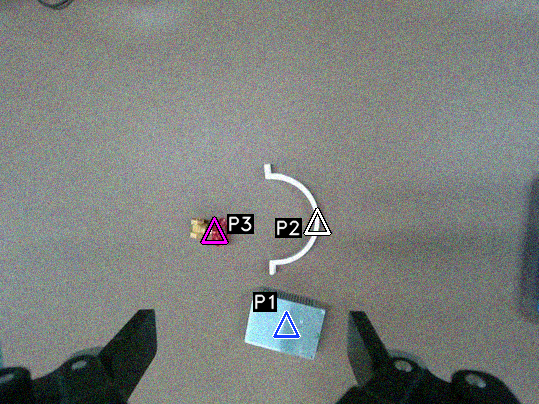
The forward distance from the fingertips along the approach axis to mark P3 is 41.1 cm.
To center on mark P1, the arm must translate right.
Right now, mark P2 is 41.3 cm from the gripper tips.
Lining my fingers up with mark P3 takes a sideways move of 9.2 cm to the left.
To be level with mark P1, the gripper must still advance 40.0 cm.
